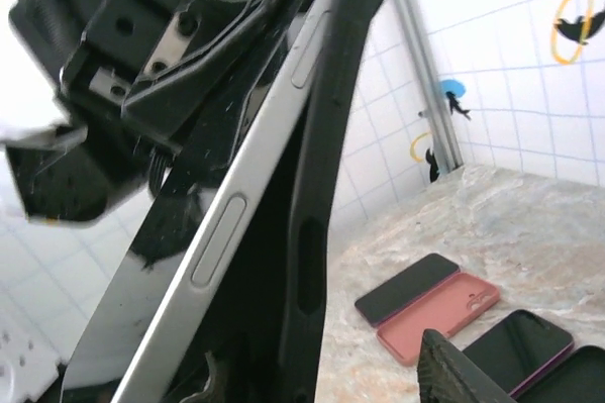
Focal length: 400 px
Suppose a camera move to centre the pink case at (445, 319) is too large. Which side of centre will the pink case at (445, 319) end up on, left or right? Left.
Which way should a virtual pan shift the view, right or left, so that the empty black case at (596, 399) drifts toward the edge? Left.
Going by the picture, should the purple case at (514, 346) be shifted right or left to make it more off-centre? Right.
